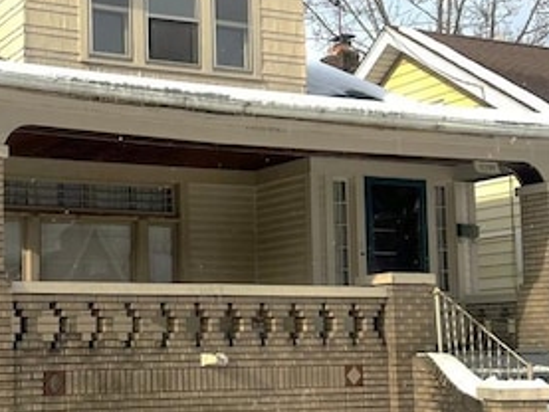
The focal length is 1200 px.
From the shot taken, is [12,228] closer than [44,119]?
No

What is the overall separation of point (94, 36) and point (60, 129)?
2833 mm

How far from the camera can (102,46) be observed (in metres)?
13.5

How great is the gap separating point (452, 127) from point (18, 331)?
5.13 m

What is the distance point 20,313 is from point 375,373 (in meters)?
3.85

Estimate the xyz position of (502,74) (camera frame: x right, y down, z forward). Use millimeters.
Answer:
(3691, -2155, 19945)

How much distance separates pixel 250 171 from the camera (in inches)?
618

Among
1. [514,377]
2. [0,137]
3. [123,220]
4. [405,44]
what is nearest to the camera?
[0,137]

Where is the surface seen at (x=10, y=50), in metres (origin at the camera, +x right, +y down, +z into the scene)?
(-2.94, -1.74, 13.18)

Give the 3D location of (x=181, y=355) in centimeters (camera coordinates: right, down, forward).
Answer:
(-88, 140, 1134)

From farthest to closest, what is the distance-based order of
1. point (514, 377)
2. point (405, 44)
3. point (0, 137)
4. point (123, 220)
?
1. point (405, 44)
2. point (123, 220)
3. point (514, 377)
4. point (0, 137)

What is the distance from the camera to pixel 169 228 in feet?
50.1

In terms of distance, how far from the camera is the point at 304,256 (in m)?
14.8

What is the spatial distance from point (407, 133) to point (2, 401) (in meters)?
5.13

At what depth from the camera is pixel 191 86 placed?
1138 centimetres

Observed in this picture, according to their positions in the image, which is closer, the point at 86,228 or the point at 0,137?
the point at 0,137

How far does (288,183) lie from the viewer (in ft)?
49.8

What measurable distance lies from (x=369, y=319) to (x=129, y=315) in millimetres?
2705

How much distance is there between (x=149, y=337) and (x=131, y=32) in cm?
409

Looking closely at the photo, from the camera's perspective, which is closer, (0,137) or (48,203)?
(0,137)

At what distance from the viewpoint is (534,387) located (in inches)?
445

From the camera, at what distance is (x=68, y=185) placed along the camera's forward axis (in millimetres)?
14442

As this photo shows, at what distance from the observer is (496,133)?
1319 cm
